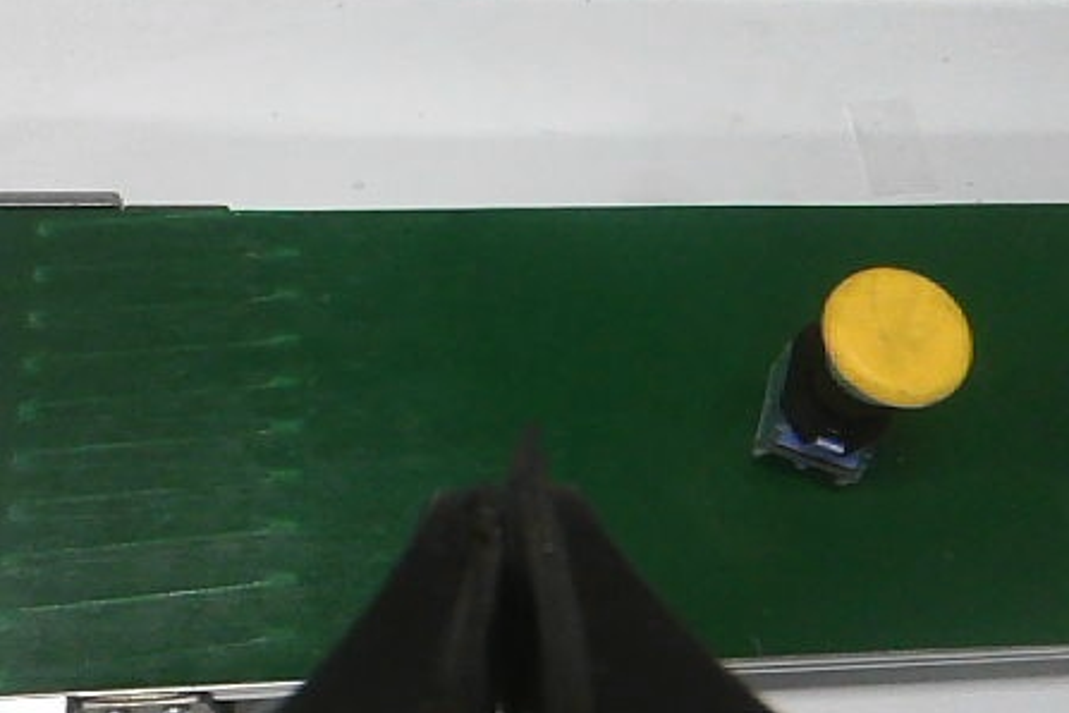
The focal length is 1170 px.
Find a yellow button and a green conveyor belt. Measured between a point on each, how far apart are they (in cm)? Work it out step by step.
Yellow button: at (895, 333), depth ≈ 30.8 cm
Green conveyor belt: at (137, 446), depth ≈ 34.3 cm
Offset in the image plane ≈ 21.2 cm
Depth offset = 34.3 - 30.8 = 3.5 cm
Total distance = √(offset in the image plane² + depth offset²) = √(21.2² + 3.5²) = 21.5 cm
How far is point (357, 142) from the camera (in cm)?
47.1
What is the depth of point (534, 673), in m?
0.096
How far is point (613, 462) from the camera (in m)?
0.355
